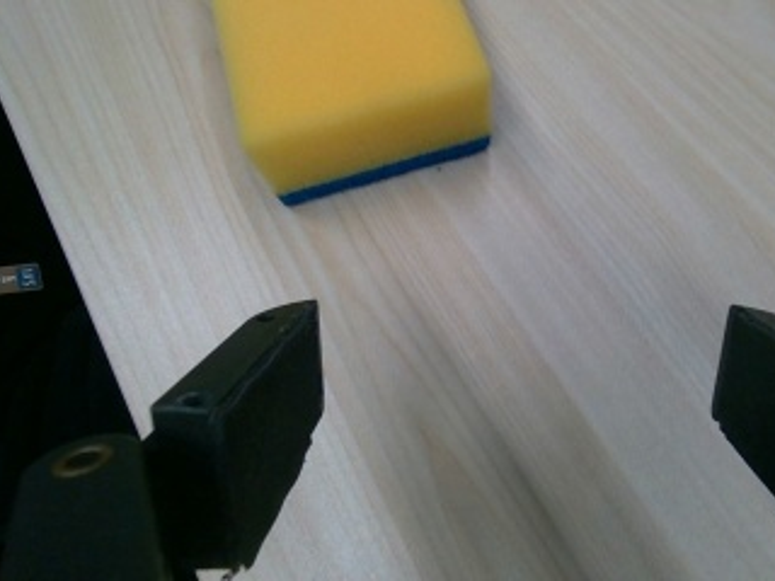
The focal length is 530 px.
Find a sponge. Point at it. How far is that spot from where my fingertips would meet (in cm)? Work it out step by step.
Where the fingertips would meet: at (508, 320), depth ≈ 11.2 cm
Sponge: at (347, 83), depth ≈ 14.1 cm
Forward = object depth - fingertip depth = 14.1 - 11.2 = 2.9 cm
Right of the fingertips ≈ -4.1 cm
Down from the fingertips ≈ -6.2 cm
Straight-line distance = √(forward² + right² + down²) = √(2.9² + (-4.1)² + (-6.2)²) = 8.0 cm
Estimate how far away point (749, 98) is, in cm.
17.7
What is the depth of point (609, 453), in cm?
14.3
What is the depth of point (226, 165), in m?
0.173
